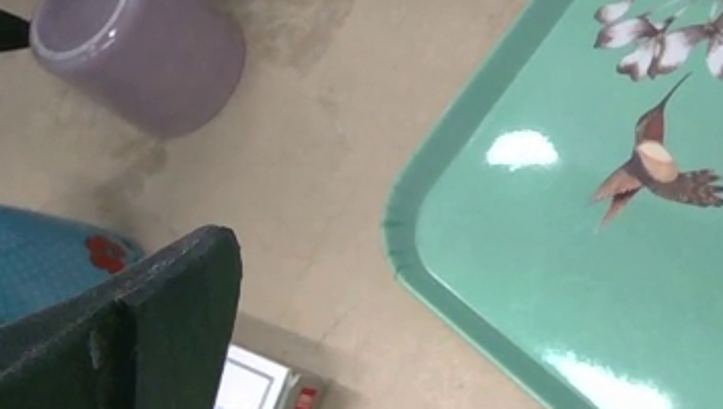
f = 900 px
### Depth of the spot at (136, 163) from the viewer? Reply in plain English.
Estimated at 0.573 m.

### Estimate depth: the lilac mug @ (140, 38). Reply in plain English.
The depth is 0.499 m.

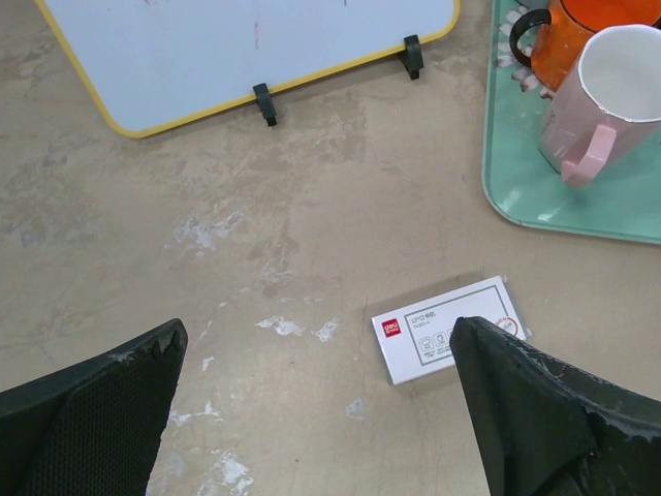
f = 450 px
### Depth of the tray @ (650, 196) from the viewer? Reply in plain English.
Estimated at 0.394 m.

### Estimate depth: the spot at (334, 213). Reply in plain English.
The depth is 0.415 m.

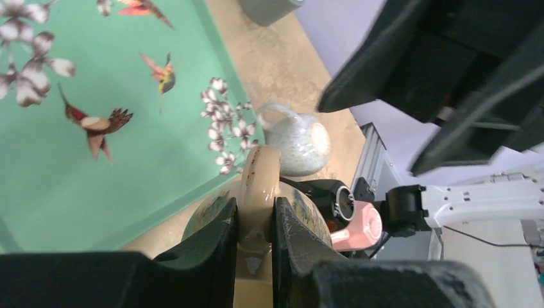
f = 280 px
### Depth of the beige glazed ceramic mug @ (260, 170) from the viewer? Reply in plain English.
Estimated at 0.127 m.

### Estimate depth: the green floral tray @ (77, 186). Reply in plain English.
The depth is 0.246 m.

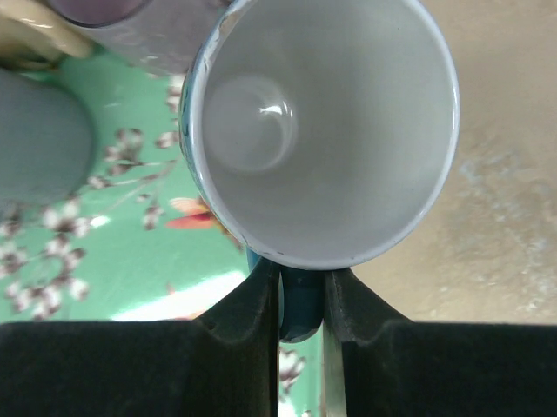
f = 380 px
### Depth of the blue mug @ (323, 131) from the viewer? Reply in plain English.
Estimated at 0.150 m.

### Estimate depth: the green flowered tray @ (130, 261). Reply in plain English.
The depth is 0.318 m.

